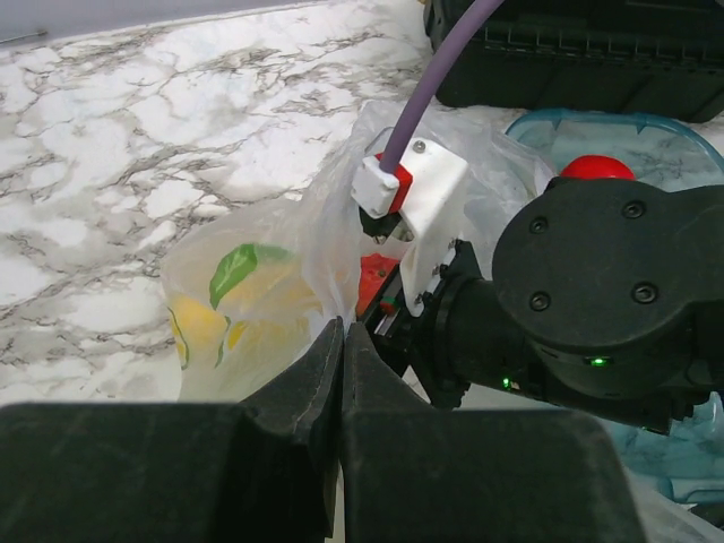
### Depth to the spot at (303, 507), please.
0.062 m

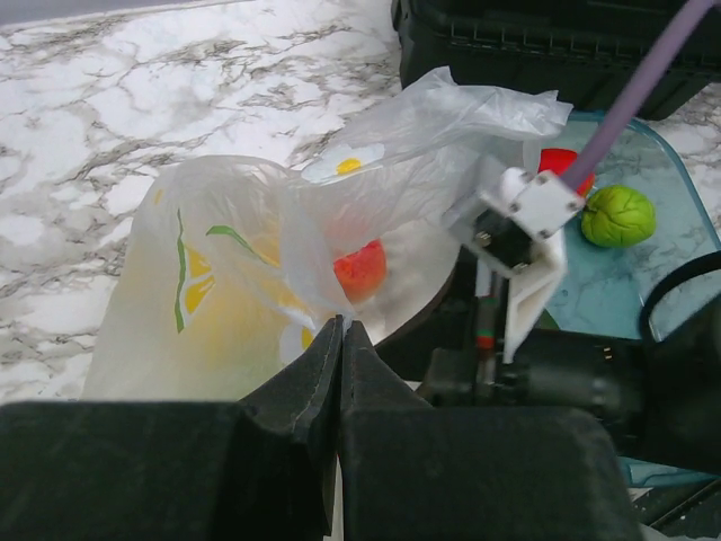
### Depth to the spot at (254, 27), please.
0.553 m

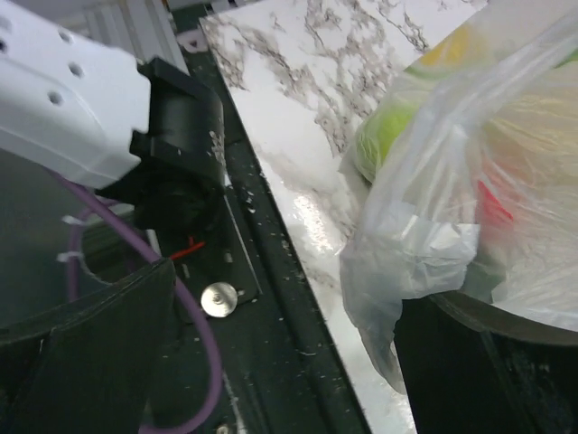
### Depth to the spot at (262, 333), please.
0.298 m

